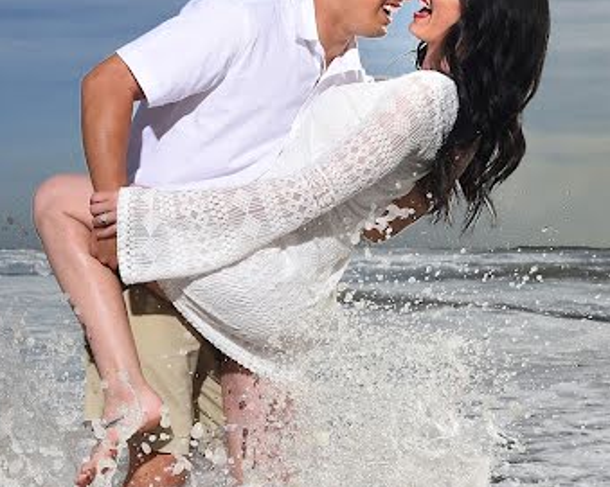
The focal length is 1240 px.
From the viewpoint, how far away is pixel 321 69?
3.35 metres

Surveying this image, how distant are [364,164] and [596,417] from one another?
19.8 feet

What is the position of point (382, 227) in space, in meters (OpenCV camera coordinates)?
(0.21, -0.04, 3.44)

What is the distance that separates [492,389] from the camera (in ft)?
33.2

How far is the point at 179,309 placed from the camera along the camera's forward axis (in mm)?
3347

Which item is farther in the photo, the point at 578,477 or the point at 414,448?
the point at 578,477

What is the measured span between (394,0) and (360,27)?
12cm

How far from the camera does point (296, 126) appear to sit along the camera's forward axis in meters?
3.21

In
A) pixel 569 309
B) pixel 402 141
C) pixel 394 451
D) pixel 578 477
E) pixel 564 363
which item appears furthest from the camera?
pixel 569 309

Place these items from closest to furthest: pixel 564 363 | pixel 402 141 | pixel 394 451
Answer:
1. pixel 402 141
2. pixel 394 451
3. pixel 564 363

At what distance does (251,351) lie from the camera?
11.1 feet

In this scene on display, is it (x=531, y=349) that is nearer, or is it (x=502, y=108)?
(x=502, y=108)

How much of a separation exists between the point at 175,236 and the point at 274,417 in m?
0.78

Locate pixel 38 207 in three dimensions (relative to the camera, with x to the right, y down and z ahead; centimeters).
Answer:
(-69, -9, 319)

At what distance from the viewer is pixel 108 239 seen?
3101 mm

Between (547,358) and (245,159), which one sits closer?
(245,159)

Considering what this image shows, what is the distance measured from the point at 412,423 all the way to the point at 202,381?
0.79 m

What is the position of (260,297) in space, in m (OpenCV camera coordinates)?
(-0.12, 0.14, 3.22)

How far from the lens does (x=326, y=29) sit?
333cm

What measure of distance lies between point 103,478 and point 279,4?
132 cm

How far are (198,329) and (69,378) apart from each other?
602cm

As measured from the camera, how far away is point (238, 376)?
3.57m

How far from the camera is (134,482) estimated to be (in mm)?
3523
